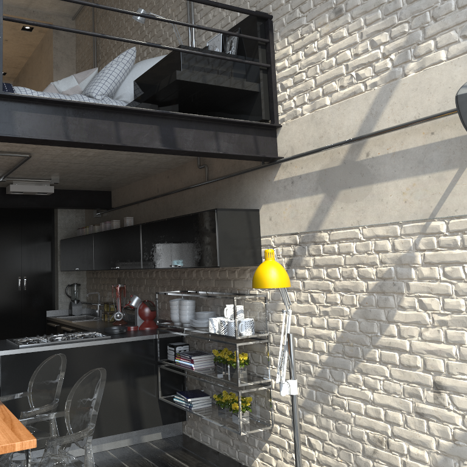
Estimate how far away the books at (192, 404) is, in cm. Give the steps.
Endpoints: (173, 401), (211, 405)
Actual size ≈ 31.9 cm
Size in pixels = sqrt((211 - 173)^2 + (405 - 401)^2) = 38 px
Focal length ≈ 540 px
Depth = focal length * actual size / size in pixels = 540 * 31.9 / 38 = 453.3 cm
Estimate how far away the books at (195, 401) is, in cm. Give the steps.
Endpoints: (173, 399), (211, 400)
Actual size ≈ 31.3 cm
Size in pixels = sqrt((211 - 173)^2 + (400 - 399)^2) = 38 px
Depth = focal length * actual size / size in pixels = 540 * 31.3 / 38 = 444.8 cm
